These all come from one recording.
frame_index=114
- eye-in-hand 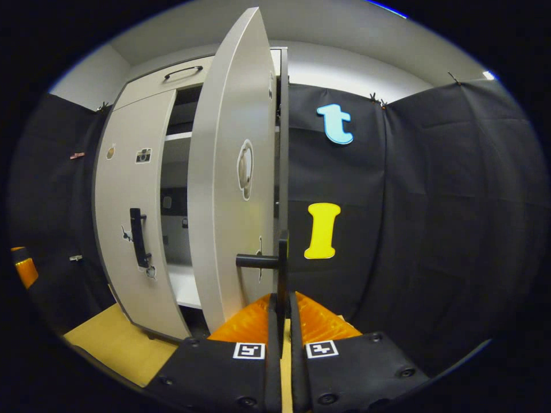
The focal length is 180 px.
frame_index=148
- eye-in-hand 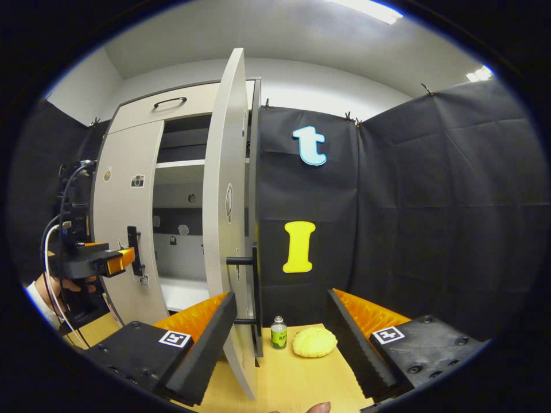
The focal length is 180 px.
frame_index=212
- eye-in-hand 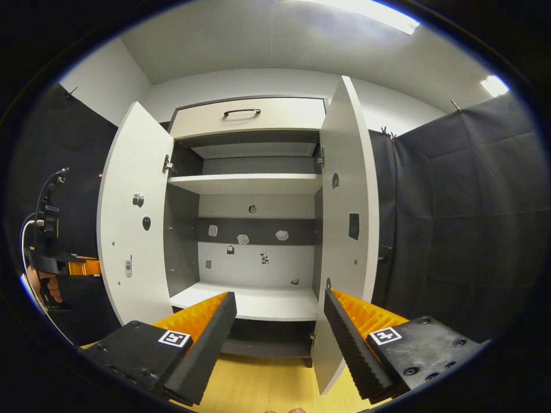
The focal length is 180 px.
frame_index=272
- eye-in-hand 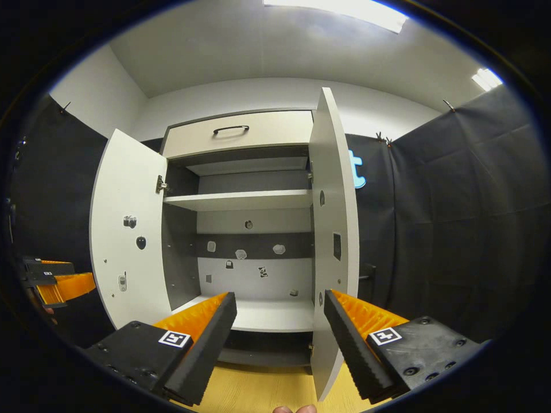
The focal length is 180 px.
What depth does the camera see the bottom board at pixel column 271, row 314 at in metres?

Roughly 0.497 metres from the viewpoint.

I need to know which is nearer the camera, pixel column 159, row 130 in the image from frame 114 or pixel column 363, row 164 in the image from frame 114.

Pixel column 159, row 130 in the image from frame 114, I think.

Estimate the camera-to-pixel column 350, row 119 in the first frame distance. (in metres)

I'd say 0.652 metres.

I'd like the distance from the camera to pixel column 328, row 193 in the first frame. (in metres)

Depth: 0.693 metres.

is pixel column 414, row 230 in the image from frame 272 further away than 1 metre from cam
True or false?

false

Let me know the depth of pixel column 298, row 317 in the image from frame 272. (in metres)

About 0.462 metres.

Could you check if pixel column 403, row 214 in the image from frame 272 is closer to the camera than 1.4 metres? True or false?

true

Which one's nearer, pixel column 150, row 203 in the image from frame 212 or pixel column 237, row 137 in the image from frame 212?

Pixel column 150, row 203 in the image from frame 212.

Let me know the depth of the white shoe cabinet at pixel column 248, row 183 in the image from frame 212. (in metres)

It's about 0.492 metres away.

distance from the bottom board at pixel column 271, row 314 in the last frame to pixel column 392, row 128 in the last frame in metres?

Somewhere around 1.456 metres.

